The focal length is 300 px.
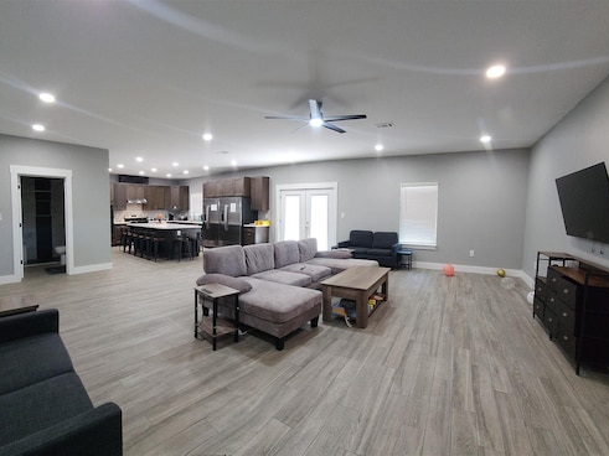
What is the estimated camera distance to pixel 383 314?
4.20 metres

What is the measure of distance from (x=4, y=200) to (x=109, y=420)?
6.29 metres

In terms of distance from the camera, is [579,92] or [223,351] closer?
[223,351]

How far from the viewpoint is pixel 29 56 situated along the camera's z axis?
256cm

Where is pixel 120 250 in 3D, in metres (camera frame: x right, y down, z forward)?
(-6.18, 0.77, 9.67)

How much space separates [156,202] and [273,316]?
1112 cm

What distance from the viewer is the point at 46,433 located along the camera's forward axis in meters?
1.10

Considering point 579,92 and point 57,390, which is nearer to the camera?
point 57,390

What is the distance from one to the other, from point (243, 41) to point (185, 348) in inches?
114

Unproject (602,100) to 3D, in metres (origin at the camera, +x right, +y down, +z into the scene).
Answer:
(3.08, -1.32, 3.30)

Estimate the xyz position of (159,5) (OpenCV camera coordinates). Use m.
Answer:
(-0.99, -1.51, 1.98)

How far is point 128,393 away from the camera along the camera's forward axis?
7.32ft

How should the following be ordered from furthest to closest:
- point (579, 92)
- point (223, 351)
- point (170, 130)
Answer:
point (170, 130), point (579, 92), point (223, 351)

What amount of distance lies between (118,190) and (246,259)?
941 centimetres

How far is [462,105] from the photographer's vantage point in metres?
3.94

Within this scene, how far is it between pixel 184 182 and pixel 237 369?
11.8m

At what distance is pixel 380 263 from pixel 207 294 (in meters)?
4.77

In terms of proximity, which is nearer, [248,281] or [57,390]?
[57,390]

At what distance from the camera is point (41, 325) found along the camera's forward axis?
2182 mm

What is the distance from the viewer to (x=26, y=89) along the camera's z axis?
3248 millimetres

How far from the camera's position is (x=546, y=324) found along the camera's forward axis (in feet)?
11.5

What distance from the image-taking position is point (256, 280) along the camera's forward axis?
13.0 ft

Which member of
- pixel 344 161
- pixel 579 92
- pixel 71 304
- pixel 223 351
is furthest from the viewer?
pixel 344 161
